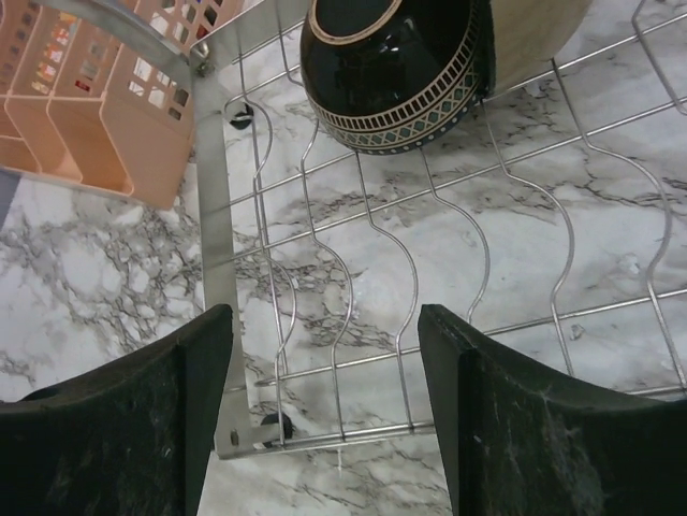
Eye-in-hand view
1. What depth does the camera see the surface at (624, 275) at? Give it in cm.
22.0 cm
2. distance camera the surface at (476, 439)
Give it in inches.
3.5 in
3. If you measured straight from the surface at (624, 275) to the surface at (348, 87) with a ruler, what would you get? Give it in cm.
17.4 cm
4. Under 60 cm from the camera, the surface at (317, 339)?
yes
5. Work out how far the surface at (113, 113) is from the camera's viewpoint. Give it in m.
0.327 m
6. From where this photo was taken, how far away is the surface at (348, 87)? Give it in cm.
21.3 cm
